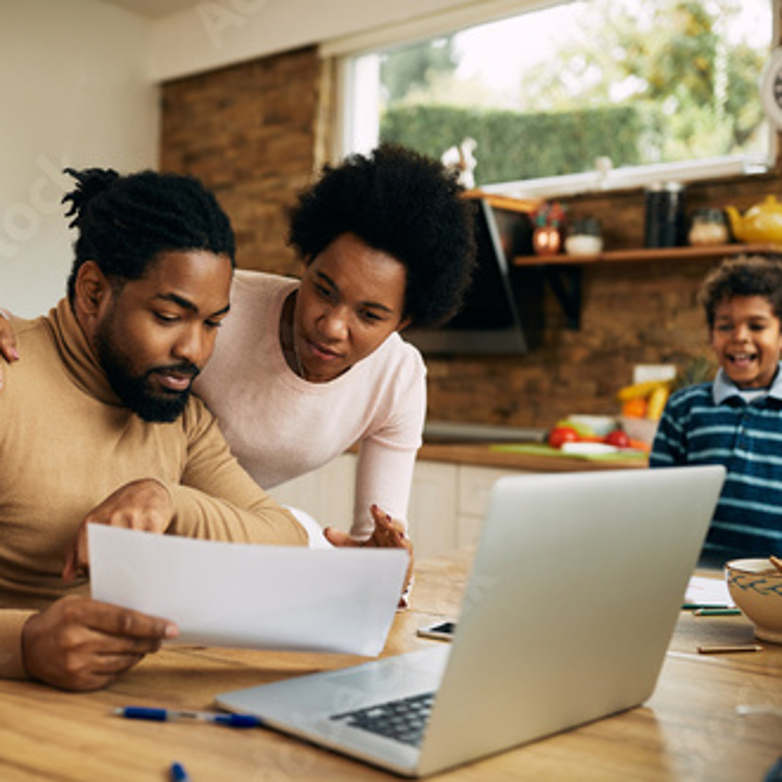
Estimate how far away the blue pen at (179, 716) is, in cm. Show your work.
Edge pixels: (114, 711), (264, 723)
Physical size parallel to the image plane ≈ 12.7 cm
Apparent size = √((264 - 114)² + (723 - 711)²) = 150 px
Focal length ≈ 1010 px
Distance = focal length · physical size / apparent size = 1010 · 12.7 / 150 = 85.5 cm
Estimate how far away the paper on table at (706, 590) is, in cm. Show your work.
Edge pixels: (683, 605), (735, 605)
Physical size parallel to the image plane ≈ 7.6 cm
Apparent size = 735 - 683 = 52 px
Distance = focal length · physical size / apparent size = 1010 · 7.6 / 52 = 147.6 cm
